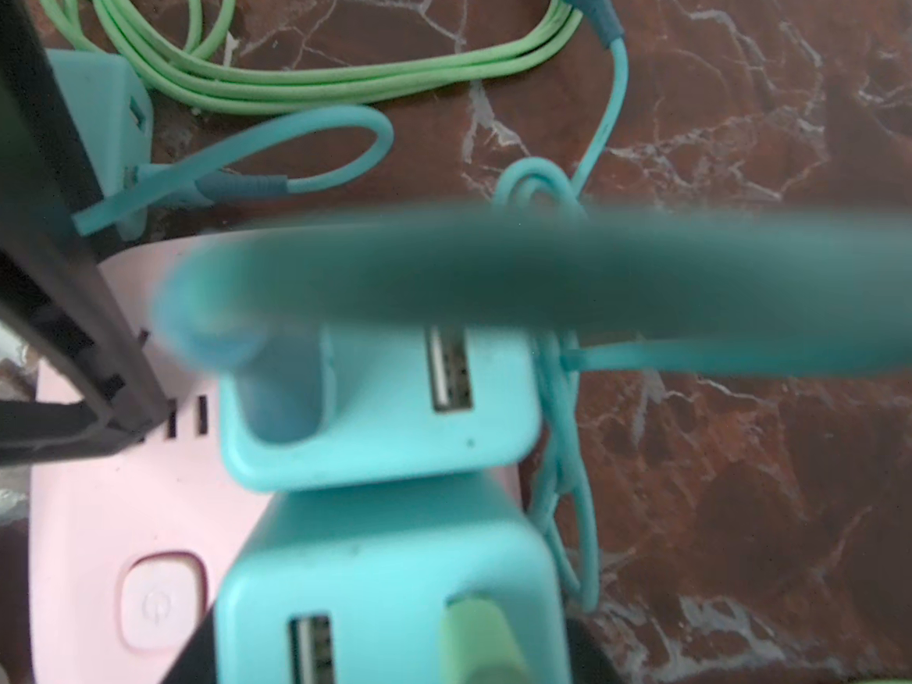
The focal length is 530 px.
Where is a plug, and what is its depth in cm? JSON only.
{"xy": [390, 591], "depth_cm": 6.0}
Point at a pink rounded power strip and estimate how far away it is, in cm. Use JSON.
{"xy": [140, 519], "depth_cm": 10.5}
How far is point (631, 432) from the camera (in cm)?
14.6
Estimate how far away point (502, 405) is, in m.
0.066
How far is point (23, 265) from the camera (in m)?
0.056
